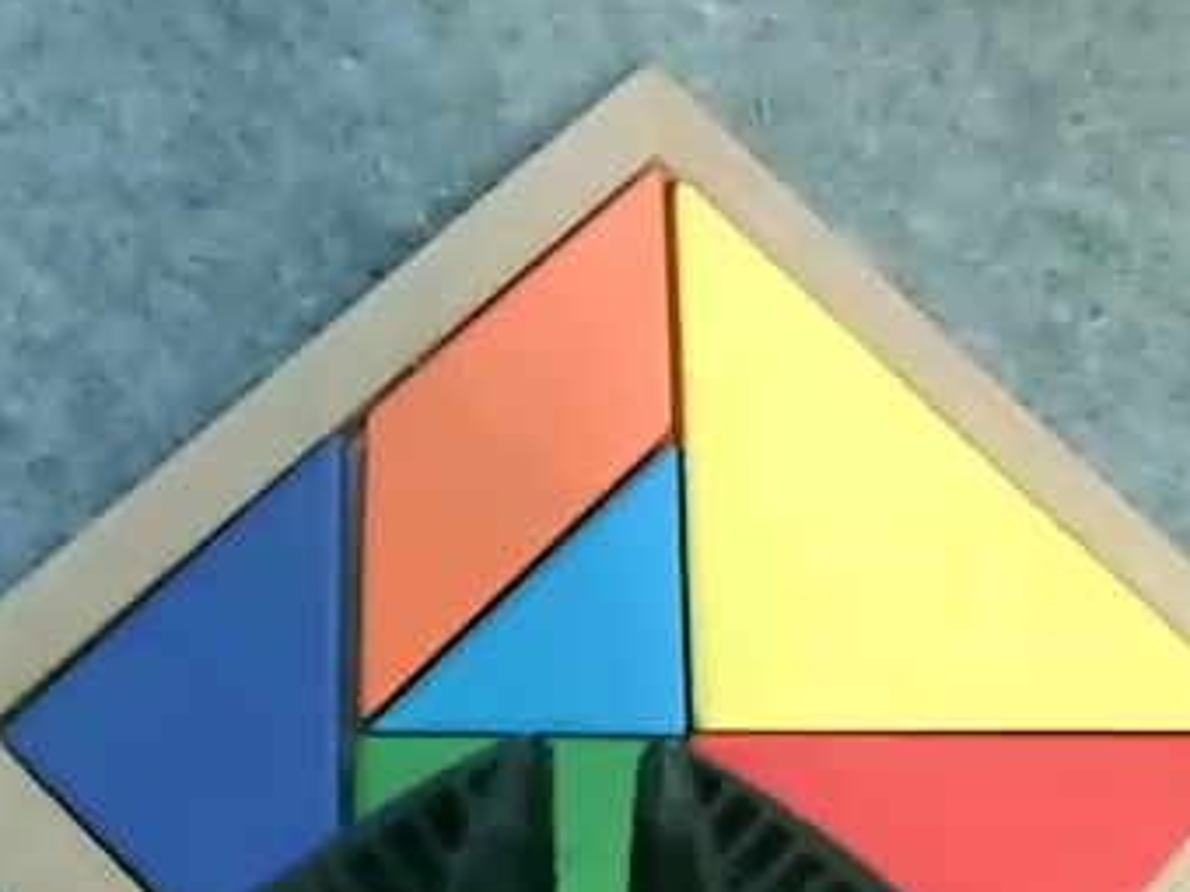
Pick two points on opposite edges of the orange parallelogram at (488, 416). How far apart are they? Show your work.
Real size ≈ 2.6 cm
Endpoints: (431, 355), (581, 516)
Size in pixels = √((581 − 431)² + (516 − 355)²) = 220 px
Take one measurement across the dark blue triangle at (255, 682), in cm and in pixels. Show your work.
Real size ≈ 2.9 cm
Endpoints: (166, 581), (341, 780)
Size in pixels = √((341 − 166)² + (780 − 581)²) = 265 px
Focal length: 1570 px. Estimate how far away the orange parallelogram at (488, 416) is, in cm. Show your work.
Distance = focal length × real size ÷ size in pixels = 1570 × 2.6 ÷ 220 = 18.6 cm
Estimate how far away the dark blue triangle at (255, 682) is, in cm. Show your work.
Distance = focal length × real size ÷ size in pixels = 1570 × 2.9 ÷ 265 = 17.2 cm
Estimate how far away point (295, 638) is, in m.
0.171
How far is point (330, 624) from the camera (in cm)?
17.2
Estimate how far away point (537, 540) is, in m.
0.179
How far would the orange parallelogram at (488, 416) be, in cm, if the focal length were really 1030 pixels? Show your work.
Distance = focal length × real size ÷ size in pixels = 1030 × 2.6 ÷ 220 = 12.2 cm
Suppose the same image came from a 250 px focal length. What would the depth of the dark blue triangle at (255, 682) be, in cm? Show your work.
Distance = focal length × real size ÷ size in pixels = 250 × 2.9 ÷ 265 = 2.7 cm
